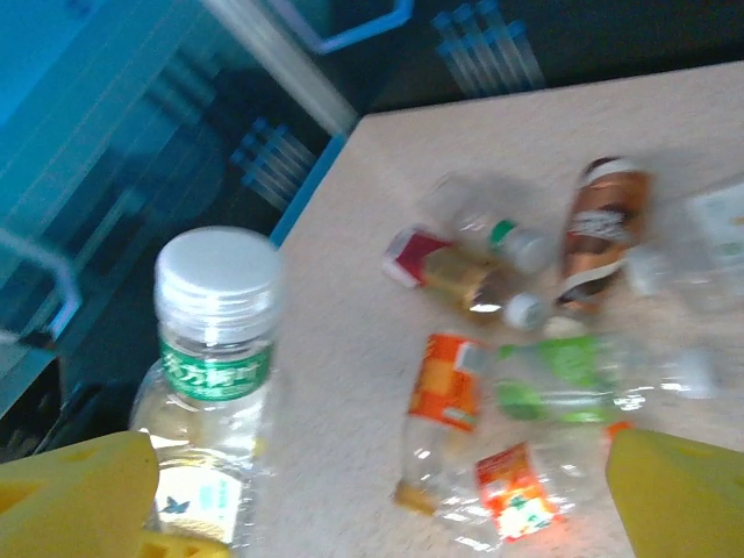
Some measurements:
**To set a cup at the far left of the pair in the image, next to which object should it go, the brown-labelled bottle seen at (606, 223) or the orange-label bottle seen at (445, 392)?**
the orange-label bottle

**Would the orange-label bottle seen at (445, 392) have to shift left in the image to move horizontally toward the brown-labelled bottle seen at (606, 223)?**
no

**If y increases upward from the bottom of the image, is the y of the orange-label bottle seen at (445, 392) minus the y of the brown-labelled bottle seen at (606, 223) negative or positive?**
negative

